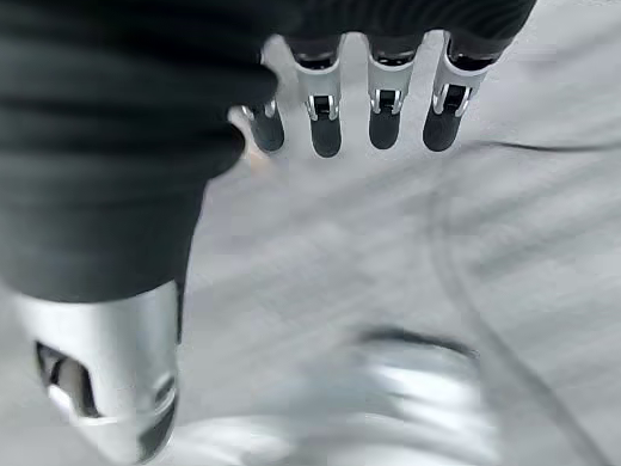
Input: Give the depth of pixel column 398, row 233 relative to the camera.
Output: About 0.617m.
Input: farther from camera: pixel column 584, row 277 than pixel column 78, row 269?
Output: Yes.
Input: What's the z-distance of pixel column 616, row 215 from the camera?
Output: About 0.575m.
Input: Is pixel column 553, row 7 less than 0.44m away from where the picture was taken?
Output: No.
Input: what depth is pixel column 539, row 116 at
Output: About 0.595m.
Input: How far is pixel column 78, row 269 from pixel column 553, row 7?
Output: About 0.774m.
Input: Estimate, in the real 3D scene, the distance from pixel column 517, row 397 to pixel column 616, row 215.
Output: About 0.315m.
